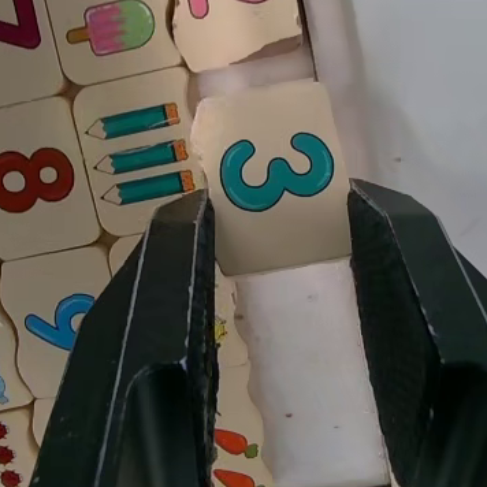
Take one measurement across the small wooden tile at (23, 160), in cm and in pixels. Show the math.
Real size ≈ 3.5 cm
Edge pixels: (11, 107), (45, 252)
Size in pixels = √((45 - 11)² + (252 - 107)²) = 149 px
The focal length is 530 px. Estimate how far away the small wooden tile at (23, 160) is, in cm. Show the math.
Distance from the camera = focal length × real size / size in pixels = 530 × 3.5 / 149 = 12.4 cm
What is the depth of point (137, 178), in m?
0.121
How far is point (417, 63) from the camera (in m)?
0.116
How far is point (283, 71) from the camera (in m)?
0.115
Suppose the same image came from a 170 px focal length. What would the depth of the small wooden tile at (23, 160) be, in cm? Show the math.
Distance from the camera = focal length × real size / size in pixels = 170 × 3.5 / 149 = 4.0 cm
